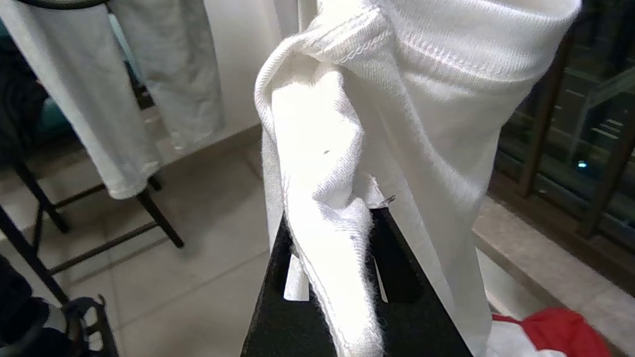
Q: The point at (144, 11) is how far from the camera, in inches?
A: I'd say 25.1in.
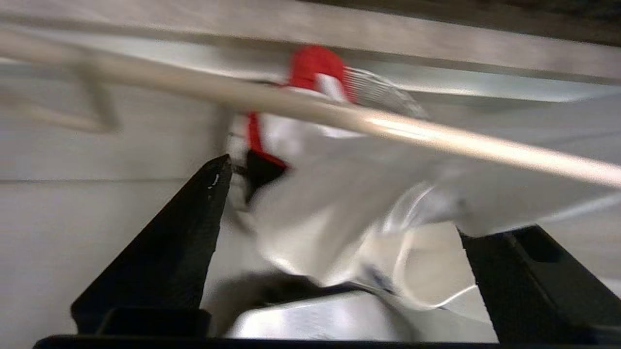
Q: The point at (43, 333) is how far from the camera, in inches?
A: I'd say 24.4in.
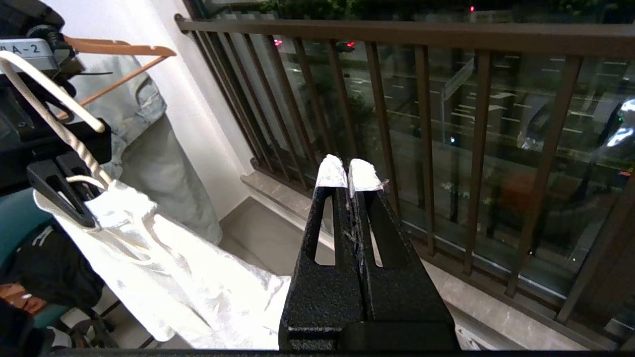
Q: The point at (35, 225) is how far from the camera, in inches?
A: I'd say 35.0in.
